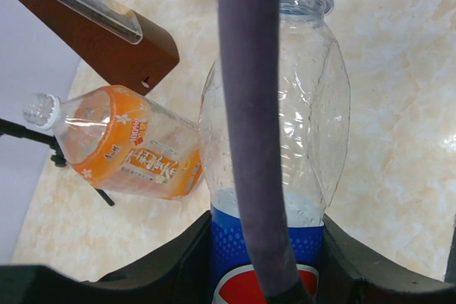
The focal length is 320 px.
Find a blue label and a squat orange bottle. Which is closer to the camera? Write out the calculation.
Blue label: pixel (230, 243), depth ≈ 10.5 cm
Squat orange bottle: pixel (128, 152), depth ≈ 31.5 cm
Depths: 10.5 < 31.5
Answer: blue label
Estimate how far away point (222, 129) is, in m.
0.106
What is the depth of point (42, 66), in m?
0.611
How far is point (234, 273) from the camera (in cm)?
10.3
